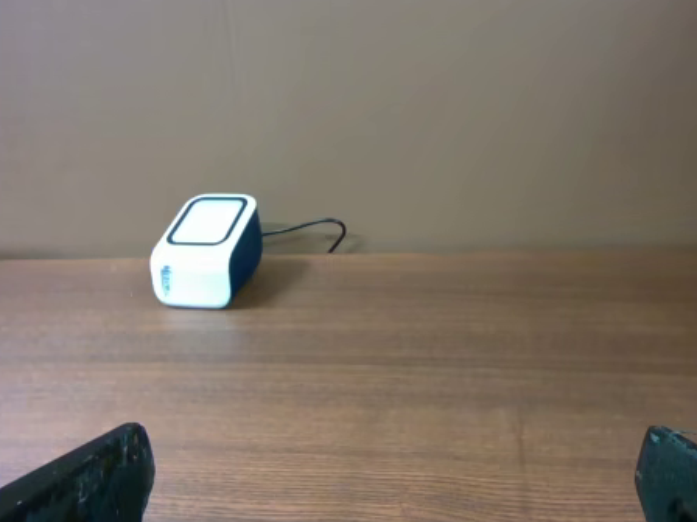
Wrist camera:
Depth-wise, the spot at (619,309) or the spot at (430,148): which comes first? spot at (619,309)
Depth-wise, the spot at (489,84) or the spot at (360,417): which comes first? spot at (360,417)
Depth-wise, the spot at (469,476) or the spot at (386,292): which comes first? spot at (469,476)
Is distance camera to the spot at (696,257) smaller than 12in? No.
Estimate the real-world distance between the spot at (360,417) and the spot at (469,476). [inches] Leave out the unit. 3.7
Estimate how far the spot at (619,309) lies from the spot at (430,148) in the physical scene. [inches] Leave out the unit. 10.8
